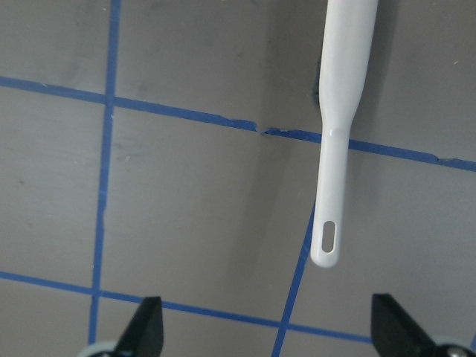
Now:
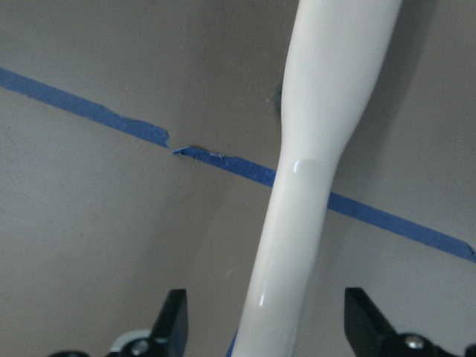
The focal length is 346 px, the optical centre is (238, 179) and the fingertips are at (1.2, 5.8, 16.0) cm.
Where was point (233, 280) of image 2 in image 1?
[302, 198]
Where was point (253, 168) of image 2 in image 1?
[305, 134]
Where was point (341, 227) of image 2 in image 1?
[359, 158]
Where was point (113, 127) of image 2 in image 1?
[226, 126]
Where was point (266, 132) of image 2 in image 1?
[310, 113]
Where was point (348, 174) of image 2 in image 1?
[358, 127]
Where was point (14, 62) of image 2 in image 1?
[168, 100]
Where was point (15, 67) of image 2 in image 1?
[169, 103]
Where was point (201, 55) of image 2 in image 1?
[269, 78]
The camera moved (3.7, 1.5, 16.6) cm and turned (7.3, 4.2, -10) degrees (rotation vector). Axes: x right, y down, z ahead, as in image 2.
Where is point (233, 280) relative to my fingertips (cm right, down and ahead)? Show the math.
Same point in image 1: (302, 198)
Lens distortion: small
Corrected for the turn = (302, 198) rotated by (-7.3, -4.2, 10) degrees = (269, 251)
Parallax in x = 269 - 233 = 36 px
Pixels from centre = 269 - 238 = 31 px
Depth = (focal length · move right - pixels from centre · move ahead) / parallax = (346 · 3.7 - 31 · 16.6) / 36 = (1280.2 - 514.6) / 36 = 765.6 / 36 = 21.3 cm
Right of the camera = (x - centre x) · depth / focal length = (233 - 238) · 21.3 / 346 = -0.3 cm
Down from the camera = (y - centre y) · depth / focal length = (280 - 179) · 21.3 / 346 = 6.2 cm
Offset = (right, down, depth) - fingertips = (-0.3, 6.2, 21.3) - (1.2, 5.8, 16.0) = (-1.5, 0.4, 5.3) cm
Between the fingers? no
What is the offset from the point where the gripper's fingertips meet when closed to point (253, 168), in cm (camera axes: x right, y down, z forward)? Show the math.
Same point in image 1: (305, 134)
Lens distortion: small
Corrected for the turn = (305, 134) rotated by (-7.3, -4.2, 10) degrees = (282, 188)
Parallax in x = 282 - 253 = 29 px
Pixels from centre = 282 - 238 = 44 px
Depth = (focal length · move right - pixels from centre · move ahead) / parallax = (346 · 3.7 - 44 · 16.6) / 29 = (1280.2 - 730.4) / 29 = 549.8 / 29 = 19.0 cm
Right of the camera = (x - centre x) · depth / focal length = (253 - 238) · 19.0 / 346 = 0.8 cm
Down from the camera = (y - centre y) · depth / focal length = (168 - 179) · 19.0 / 346 = -0.6 cm
Offset = (right, down, depth) - fingertips = (0.8, -0.6, 19.0) - (1.2, 5.8, 16.0) = (-0.4, -6.4, 3.0) cm
Between the fingers? no
